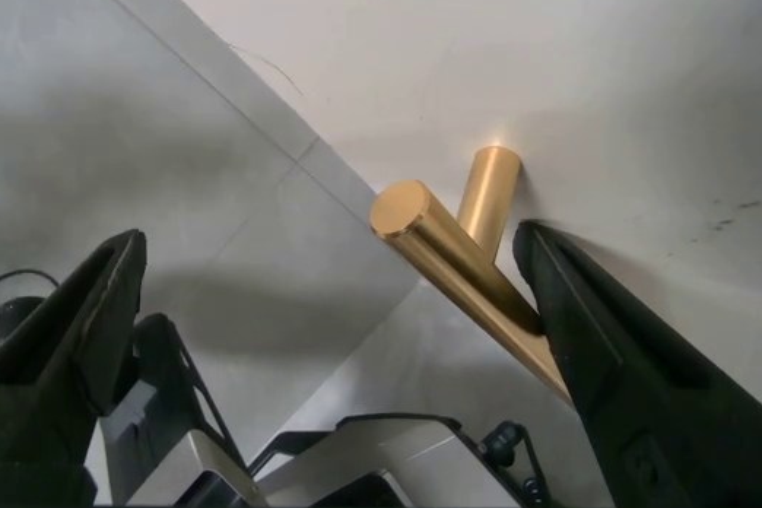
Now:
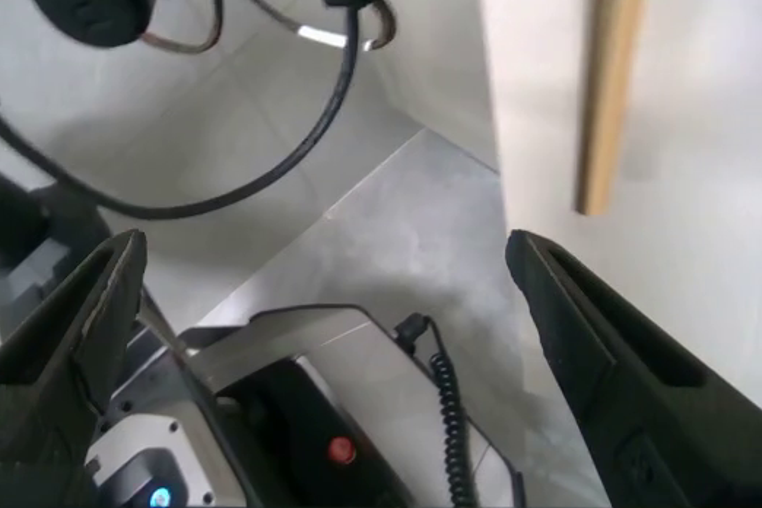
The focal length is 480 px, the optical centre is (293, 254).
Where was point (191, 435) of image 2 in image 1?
out of view
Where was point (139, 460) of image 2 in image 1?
out of view
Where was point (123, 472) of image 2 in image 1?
out of view
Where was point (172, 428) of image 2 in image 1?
out of view
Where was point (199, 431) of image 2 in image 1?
out of view
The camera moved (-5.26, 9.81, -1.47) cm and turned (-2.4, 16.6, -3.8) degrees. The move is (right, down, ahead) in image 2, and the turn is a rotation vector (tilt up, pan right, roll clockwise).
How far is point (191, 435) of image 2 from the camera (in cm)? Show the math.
In image 1: out of view, so can't triangulate
Depth ≈ 46.0 cm
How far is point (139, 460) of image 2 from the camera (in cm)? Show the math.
In image 1: out of view, so can't triangulate
Depth ≈ 46.5 cm
